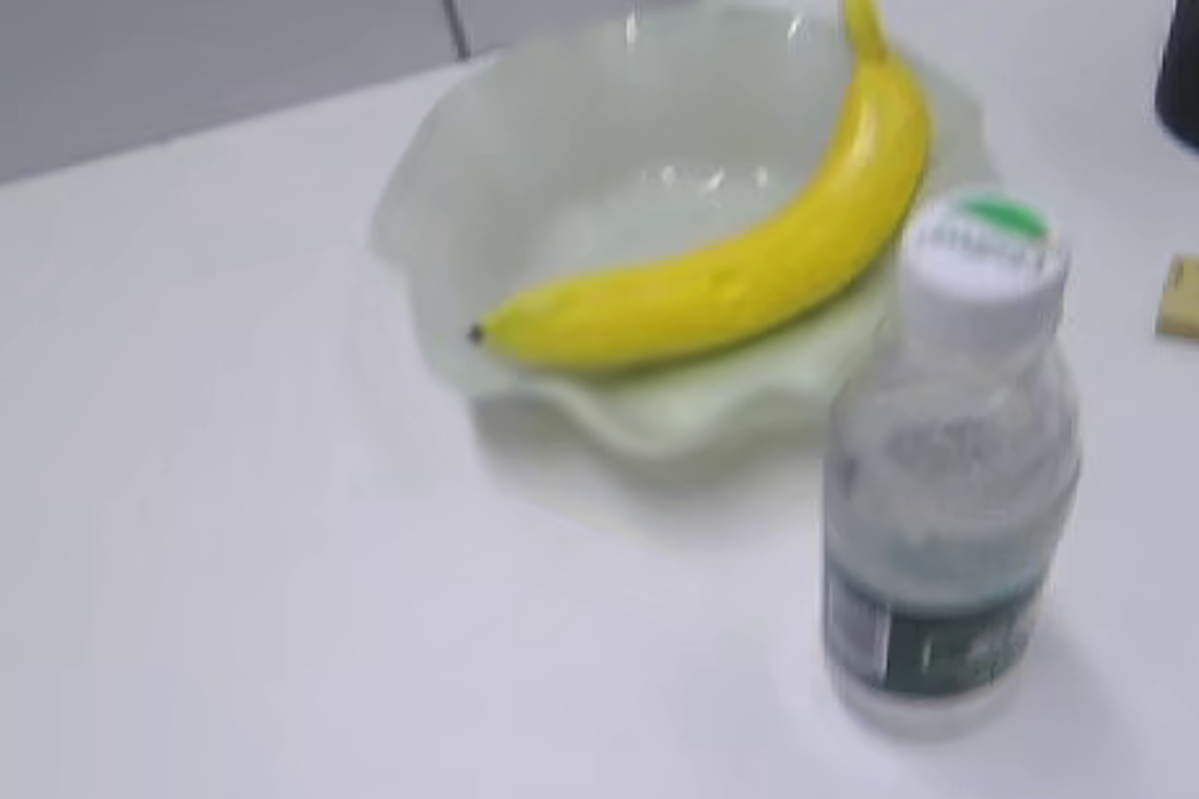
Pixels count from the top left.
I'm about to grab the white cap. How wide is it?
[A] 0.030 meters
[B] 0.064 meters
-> A
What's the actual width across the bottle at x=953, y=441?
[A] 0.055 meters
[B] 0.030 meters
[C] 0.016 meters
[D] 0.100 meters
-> A
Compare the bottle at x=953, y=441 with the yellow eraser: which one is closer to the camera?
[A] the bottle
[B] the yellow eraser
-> A
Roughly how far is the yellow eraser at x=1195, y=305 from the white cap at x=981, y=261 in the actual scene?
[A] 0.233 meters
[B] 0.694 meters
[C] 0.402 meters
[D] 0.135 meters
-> A
